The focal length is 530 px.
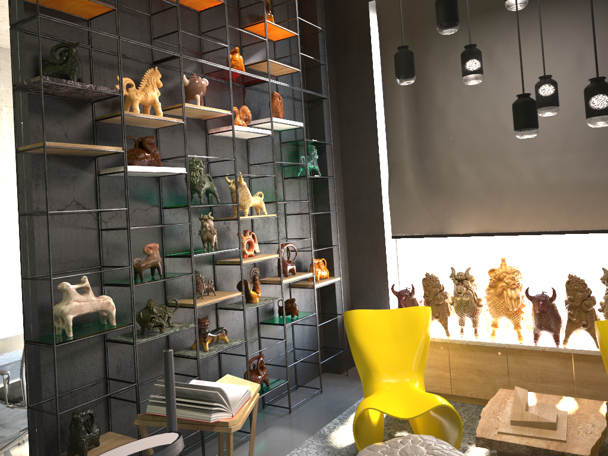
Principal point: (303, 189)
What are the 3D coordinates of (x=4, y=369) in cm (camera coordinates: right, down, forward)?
(-156, 94, 274)

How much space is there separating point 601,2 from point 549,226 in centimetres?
185

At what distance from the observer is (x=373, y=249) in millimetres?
5303

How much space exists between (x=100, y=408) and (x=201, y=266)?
1165 mm

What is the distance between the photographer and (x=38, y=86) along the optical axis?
2.82 m

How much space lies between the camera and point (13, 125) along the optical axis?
281 cm

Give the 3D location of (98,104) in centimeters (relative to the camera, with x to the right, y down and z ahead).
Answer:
(-128, -53, 326)

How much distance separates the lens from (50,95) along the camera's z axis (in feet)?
9.81

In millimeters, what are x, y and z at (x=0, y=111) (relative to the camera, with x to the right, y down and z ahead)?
(-1629, -423, 2823)

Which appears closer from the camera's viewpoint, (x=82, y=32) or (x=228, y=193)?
(x=82, y=32)

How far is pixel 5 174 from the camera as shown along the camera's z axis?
9.25ft

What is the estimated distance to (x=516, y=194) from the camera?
456 cm

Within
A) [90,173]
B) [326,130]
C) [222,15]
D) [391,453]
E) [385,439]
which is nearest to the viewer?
[391,453]

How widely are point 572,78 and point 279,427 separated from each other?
365 cm

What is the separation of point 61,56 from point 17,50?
224 millimetres

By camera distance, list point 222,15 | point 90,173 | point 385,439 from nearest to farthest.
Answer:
point 90,173
point 385,439
point 222,15

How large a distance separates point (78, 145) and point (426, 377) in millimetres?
3267

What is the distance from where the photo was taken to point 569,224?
14.3 feet

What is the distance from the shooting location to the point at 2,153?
9.24 ft

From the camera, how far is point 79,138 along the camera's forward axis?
3140mm

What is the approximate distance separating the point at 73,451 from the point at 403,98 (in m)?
3.93

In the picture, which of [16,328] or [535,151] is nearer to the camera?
[16,328]

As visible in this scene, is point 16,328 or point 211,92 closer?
point 16,328
